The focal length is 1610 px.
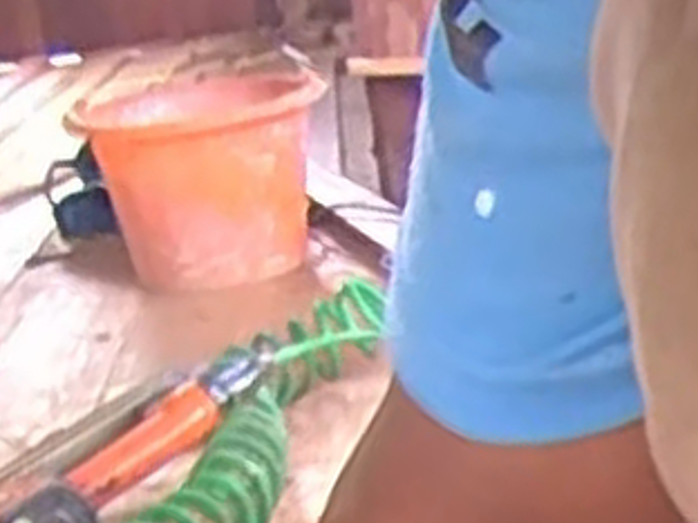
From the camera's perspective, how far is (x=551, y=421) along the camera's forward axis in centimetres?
29.4

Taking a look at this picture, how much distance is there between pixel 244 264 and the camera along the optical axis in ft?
5.515

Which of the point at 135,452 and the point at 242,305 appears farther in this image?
the point at 242,305

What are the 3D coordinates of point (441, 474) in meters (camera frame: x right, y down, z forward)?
(0.019, 0.043, 0.325)

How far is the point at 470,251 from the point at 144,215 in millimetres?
1302

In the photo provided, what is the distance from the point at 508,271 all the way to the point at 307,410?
95.9 cm

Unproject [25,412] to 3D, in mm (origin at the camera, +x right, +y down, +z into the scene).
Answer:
(-265, 124, 1324)

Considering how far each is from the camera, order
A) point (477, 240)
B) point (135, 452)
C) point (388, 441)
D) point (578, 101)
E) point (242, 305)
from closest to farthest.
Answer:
point (578, 101) < point (477, 240) < point (388, 441) < point (135, 452) < point (242, 305)

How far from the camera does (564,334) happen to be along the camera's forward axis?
284mm

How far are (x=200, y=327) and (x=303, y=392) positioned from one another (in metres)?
0.212

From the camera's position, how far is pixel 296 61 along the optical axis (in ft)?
5.638

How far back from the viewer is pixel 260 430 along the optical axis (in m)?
1.110

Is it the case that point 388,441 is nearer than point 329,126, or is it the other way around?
point 388,441

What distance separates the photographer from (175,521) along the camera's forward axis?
0.960 m

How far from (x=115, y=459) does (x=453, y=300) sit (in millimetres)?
782

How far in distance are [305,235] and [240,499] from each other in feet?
2.560

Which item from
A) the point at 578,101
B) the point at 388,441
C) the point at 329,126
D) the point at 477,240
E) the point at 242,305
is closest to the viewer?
the point at 578,101

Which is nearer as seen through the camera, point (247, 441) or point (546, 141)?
point (546, 141)

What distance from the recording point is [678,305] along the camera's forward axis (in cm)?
18.4

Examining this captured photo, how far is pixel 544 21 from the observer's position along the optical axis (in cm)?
26.7

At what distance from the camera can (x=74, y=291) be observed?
1686mm

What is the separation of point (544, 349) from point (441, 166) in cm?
4.1

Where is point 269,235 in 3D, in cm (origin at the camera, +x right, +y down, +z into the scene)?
(-8.4, -2.7, 170.1)
